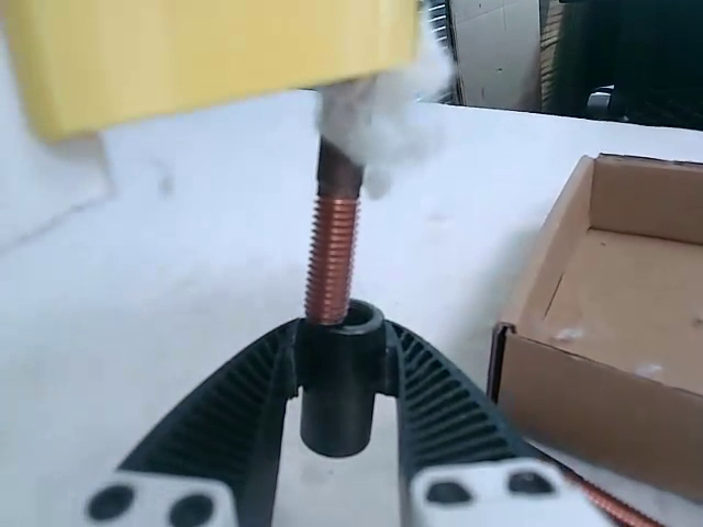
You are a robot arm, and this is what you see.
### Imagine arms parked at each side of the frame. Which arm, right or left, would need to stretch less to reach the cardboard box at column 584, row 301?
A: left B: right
B

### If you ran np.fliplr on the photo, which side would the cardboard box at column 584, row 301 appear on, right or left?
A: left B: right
A

